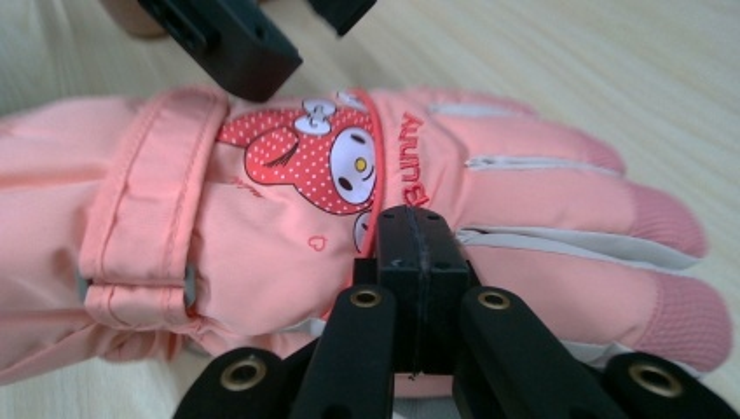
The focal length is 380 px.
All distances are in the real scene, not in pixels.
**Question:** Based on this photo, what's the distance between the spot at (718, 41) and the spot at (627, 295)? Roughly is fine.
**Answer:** 25 cm

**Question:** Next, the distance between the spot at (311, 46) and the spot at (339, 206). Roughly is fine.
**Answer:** 20 cm

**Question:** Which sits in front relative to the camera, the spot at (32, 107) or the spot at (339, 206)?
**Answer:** the spot at (339, 206)

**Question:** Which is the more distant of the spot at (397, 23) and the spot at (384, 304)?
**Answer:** the spot at (397, 23)

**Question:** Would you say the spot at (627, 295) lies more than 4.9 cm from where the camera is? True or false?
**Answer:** true

